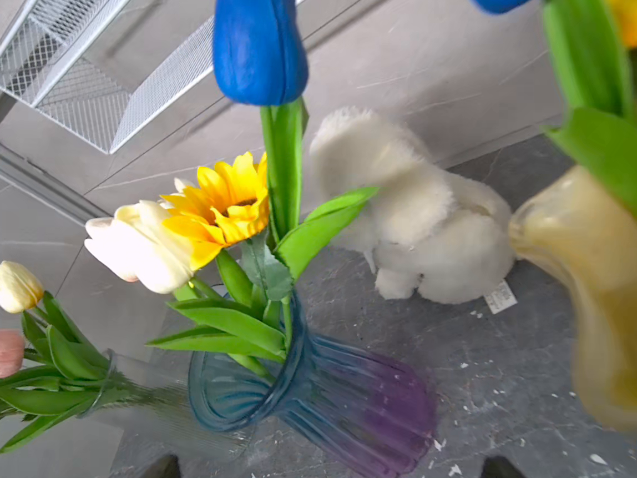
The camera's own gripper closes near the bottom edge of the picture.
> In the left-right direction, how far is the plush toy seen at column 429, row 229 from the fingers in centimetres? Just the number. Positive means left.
-6.7
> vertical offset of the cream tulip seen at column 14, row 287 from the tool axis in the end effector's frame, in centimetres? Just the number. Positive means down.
7.9
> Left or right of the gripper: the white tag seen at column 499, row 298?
right
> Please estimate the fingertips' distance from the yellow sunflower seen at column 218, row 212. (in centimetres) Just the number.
13.3
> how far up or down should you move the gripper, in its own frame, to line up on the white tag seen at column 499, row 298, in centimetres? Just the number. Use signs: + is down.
11.9
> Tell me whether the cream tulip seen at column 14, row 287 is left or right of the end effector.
left
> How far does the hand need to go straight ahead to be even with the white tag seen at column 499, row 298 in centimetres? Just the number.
26.7
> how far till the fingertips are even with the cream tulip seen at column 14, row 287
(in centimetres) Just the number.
21.7
